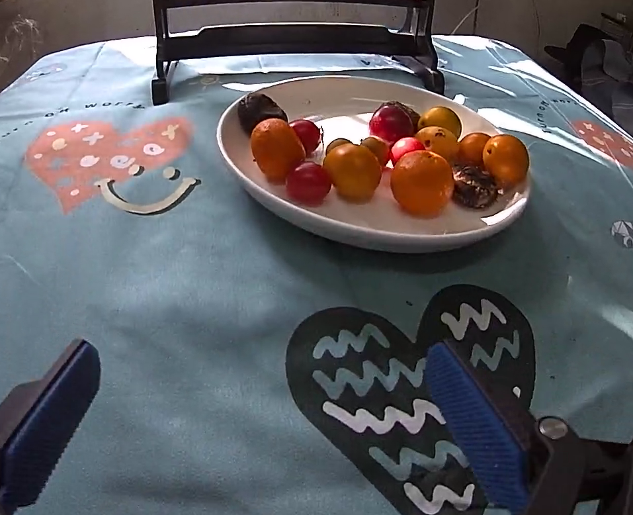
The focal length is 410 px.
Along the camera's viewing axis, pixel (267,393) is 7.5 inches out.
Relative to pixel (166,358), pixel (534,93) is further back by 11.4 inches.
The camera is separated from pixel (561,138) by 15.7 inches.
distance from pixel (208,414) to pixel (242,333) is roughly 1.9 inches
